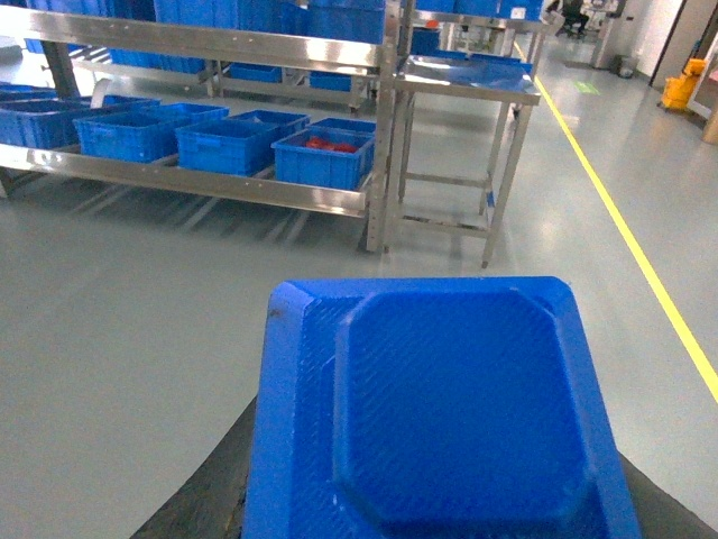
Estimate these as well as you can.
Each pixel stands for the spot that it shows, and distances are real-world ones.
| Euclidean distance point (300, 199) to point (247, 164) | 28 cm |
| closer: point (527, 357) or point (247, 164) | point (527, 357) |
| estimated 3D distance, point (378, 217) to point (43, 115) | 149 cm |
| camera distance difference point (43, 115) vs point (634, 495) | 185 cm |
